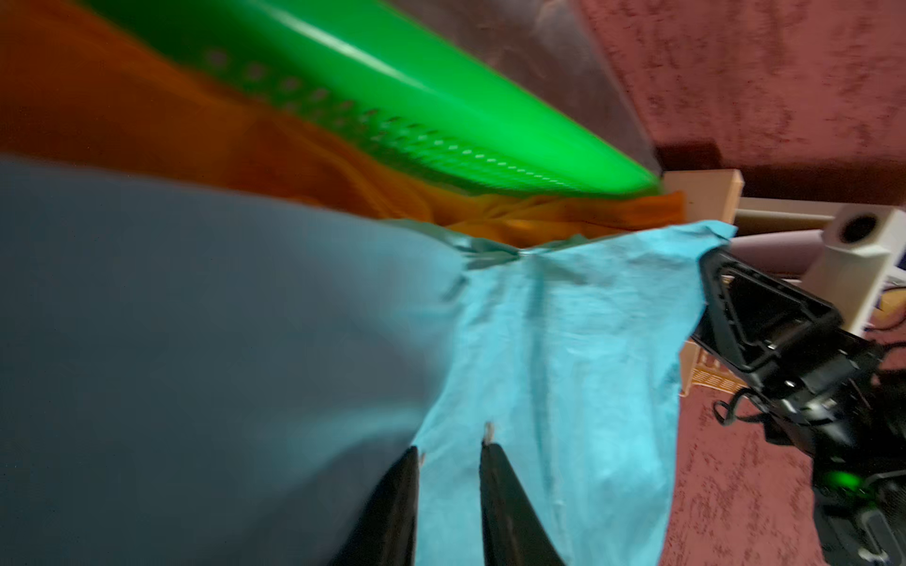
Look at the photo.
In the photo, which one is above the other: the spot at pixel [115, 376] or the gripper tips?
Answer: the spot at pixel [115, 376]
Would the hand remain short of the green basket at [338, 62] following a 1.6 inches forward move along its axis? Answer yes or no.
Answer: no
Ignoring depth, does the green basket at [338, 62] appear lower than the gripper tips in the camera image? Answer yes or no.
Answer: no
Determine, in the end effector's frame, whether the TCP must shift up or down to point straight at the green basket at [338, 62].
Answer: up
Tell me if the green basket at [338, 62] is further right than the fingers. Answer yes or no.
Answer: no
